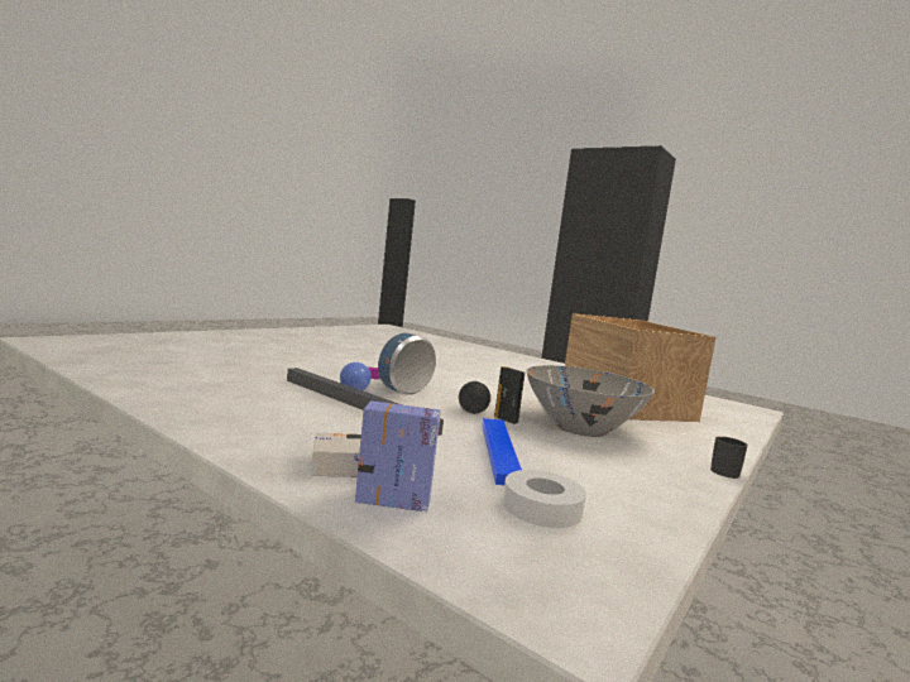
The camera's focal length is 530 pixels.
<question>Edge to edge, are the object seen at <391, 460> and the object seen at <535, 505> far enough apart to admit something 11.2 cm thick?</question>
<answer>Nope</answer>
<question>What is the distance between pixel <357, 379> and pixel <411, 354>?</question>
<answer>About 8.2 cm</answer>
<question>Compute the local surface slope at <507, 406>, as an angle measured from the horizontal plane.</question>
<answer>About 90°</answer>
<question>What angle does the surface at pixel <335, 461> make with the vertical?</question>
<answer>About 0°</answer>
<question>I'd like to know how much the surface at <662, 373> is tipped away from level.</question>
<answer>About 90°</answer>
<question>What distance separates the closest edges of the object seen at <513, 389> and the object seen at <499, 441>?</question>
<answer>About 2.9 cm</answer>
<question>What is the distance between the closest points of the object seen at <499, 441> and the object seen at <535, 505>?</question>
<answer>About 0.5 cm</answer>
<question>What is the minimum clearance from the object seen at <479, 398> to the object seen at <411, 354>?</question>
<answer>About 7.7 cm</answer>
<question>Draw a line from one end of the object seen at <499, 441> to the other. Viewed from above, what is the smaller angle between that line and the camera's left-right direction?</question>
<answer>About 89°</answer>
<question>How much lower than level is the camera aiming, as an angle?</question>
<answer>About 8°</answer>
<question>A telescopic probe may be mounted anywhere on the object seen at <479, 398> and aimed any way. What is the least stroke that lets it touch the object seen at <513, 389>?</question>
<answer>About 0.7 cm</answer>
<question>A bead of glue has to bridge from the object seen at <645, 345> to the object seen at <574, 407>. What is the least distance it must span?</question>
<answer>About 1.7 cm</answer>
